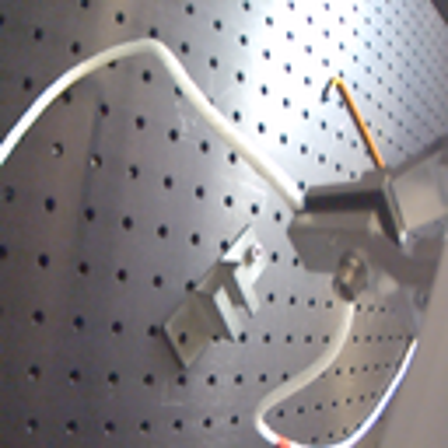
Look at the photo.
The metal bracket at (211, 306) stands 28mm high.
